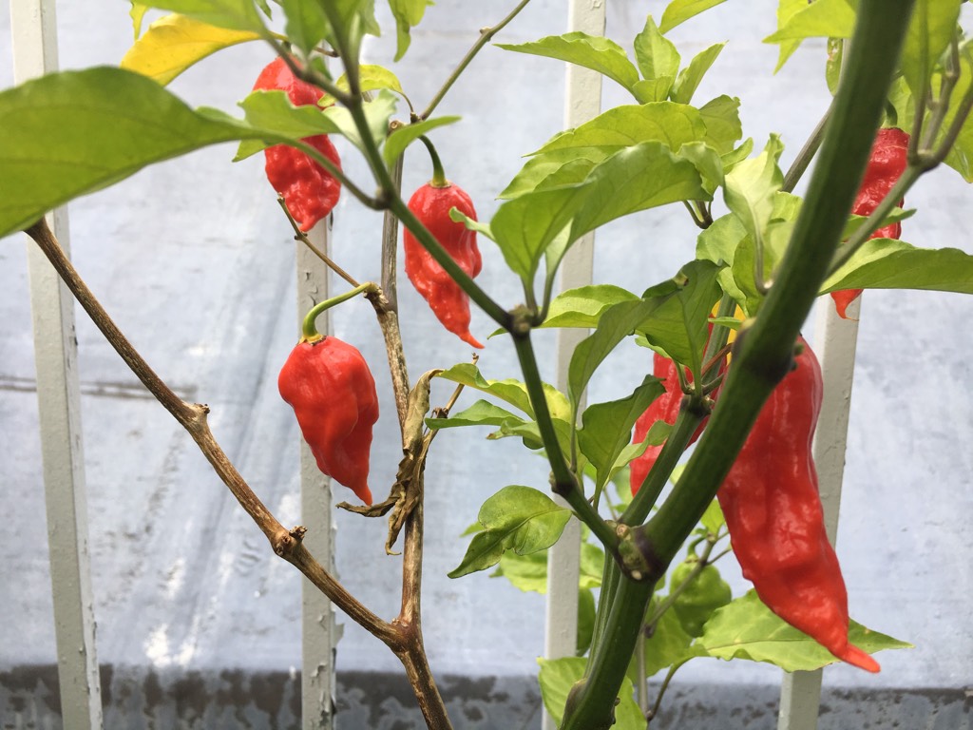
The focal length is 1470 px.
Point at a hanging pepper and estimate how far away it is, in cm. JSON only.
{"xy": [789, 516], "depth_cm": 38.8}
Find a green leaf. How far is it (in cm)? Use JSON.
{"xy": [777, 638], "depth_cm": 52.1}
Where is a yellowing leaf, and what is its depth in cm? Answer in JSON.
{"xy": [178, 46], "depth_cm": 41.9}
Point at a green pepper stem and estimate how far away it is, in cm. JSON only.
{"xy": [555, 450], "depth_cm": 35.7}
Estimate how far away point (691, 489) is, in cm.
35.5
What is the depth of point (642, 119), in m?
0.408
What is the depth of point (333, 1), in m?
0.313
